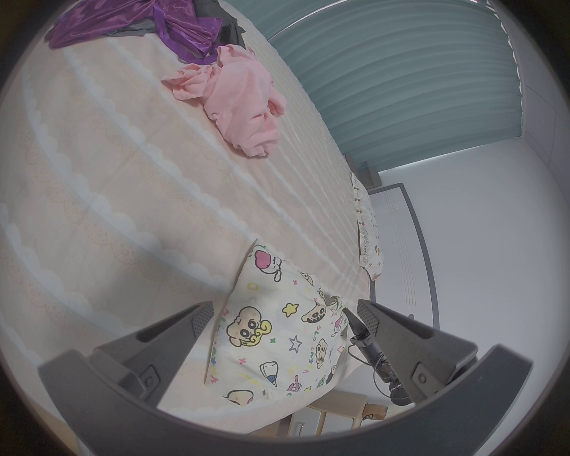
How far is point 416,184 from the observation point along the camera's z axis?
3.834 feet

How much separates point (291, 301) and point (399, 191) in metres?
1.571

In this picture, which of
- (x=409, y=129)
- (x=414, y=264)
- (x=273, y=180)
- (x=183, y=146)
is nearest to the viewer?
(x=183, y=146)

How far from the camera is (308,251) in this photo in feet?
1.109

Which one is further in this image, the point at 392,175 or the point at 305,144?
the point at 392,175

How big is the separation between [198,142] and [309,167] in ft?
1.152

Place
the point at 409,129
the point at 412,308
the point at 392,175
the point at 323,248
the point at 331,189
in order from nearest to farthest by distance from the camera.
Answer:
1. the point at 323,248
2. the point at 331,189
3. the point at 412,308
4. the point at 409,129
5. the point at 392,175

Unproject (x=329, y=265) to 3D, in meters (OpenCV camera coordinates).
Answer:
(0.130, 0.106, 0.421)

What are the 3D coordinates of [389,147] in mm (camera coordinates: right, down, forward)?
(1107, -843, 1297)

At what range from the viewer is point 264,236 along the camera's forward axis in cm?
23.5

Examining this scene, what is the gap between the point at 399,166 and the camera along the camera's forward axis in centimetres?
138.1

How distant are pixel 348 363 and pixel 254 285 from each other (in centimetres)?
43.2

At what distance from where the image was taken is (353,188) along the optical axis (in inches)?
41.53

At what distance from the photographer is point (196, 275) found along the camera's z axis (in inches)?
5.56

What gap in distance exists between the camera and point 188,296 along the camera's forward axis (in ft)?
0.423

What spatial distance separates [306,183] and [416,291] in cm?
106.1

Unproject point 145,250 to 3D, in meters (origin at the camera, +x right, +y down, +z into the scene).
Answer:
(-0.122, 0.020, 0.107)

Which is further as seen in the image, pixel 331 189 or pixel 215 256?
pixel 331 189

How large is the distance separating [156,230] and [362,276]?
0.915 m

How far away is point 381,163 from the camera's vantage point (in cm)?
148.7

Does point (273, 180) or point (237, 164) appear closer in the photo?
point (237, 164)

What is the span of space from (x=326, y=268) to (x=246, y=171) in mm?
313

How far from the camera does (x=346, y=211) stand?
756 mm
